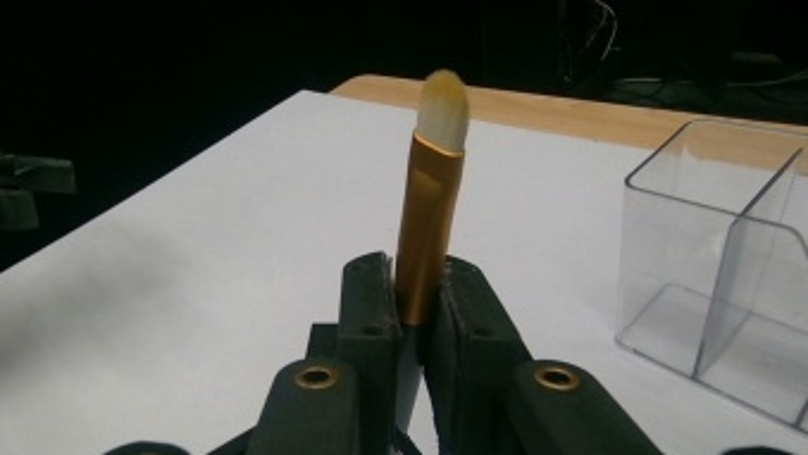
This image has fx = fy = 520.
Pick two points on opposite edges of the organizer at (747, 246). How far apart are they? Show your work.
Physical span ≈ 12.1 cm
Edge pixels: (744, 125), (744, 401)
Apparent span = 401 - 125 = 276 px
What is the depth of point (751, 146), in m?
0.218
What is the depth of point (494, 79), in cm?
151.9
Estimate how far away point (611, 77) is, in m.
1.778
